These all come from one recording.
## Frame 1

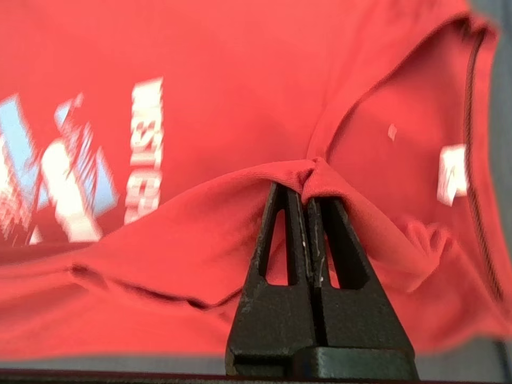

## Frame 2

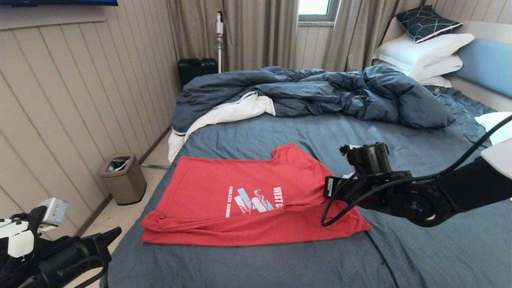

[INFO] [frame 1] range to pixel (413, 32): 19.9 centimetres
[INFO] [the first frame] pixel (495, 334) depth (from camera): 16.9 centimetres
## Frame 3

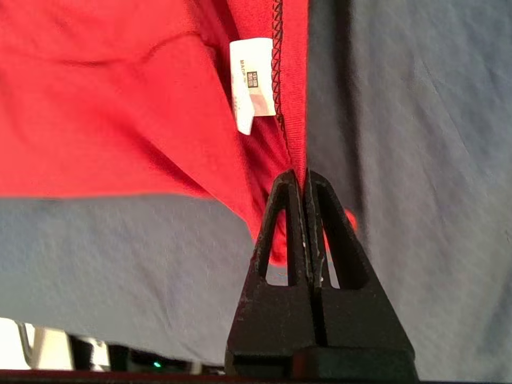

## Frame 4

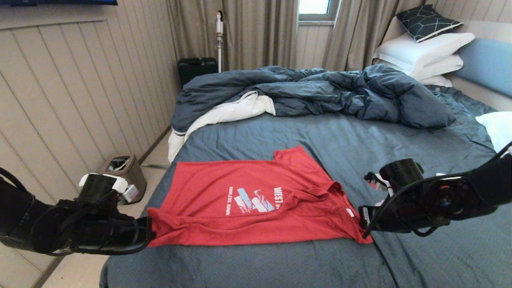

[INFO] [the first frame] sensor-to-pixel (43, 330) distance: 23.1 centimetres
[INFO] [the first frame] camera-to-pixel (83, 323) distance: 22.6 centimetres
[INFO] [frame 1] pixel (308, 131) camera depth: 21.4 centimetres
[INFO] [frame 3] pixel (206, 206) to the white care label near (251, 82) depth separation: 5.0 centimetres
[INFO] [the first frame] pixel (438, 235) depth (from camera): 18.4 centimetres
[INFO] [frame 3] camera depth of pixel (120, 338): 23.0 centimetres
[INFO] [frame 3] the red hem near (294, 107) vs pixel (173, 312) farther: Pixel (173, 312)
